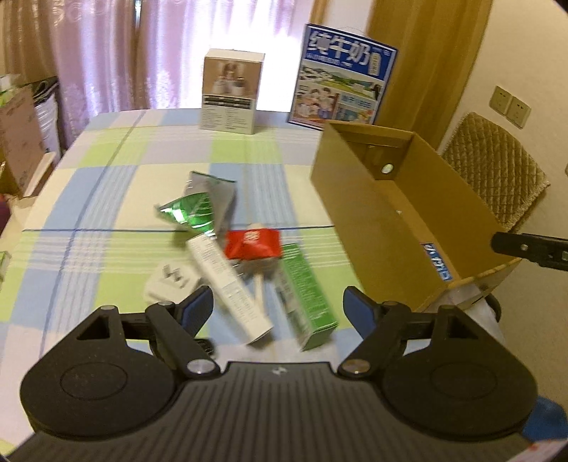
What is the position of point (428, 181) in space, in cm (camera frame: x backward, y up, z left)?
(-45.6, 8.7, -29.3)

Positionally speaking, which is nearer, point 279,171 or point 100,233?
point 100,233

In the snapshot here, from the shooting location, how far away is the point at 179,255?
34.3cm

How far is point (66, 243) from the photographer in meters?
0.308

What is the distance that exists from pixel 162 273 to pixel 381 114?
827mm

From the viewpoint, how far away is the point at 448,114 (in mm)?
834

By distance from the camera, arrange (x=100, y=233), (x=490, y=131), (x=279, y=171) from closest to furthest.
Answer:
(x=100, y=233)
(x=279, y=171)
(x=490, y=131)

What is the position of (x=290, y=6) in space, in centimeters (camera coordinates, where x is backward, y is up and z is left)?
(-108.1, 119.9, -6.1)

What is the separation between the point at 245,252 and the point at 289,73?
137.2 cm

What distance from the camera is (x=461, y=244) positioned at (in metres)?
0.387

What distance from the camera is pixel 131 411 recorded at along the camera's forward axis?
39 mm

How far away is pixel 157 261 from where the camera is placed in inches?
12.95

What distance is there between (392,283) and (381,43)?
539 millimetres

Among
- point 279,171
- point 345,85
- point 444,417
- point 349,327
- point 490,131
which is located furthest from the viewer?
point 490,131

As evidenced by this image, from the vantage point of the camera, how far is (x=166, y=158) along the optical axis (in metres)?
0.487

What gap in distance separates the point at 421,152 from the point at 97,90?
1.600 m

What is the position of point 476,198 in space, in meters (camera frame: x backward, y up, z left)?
(-0.346, 0.046, -0.325)

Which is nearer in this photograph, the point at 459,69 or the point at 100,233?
the point at 100,233

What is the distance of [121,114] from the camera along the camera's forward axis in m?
0.595

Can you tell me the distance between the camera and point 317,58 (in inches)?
21.24

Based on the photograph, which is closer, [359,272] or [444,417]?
[444,417]

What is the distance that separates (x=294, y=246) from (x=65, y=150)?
1.748 m

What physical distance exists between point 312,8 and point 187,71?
77.1cm
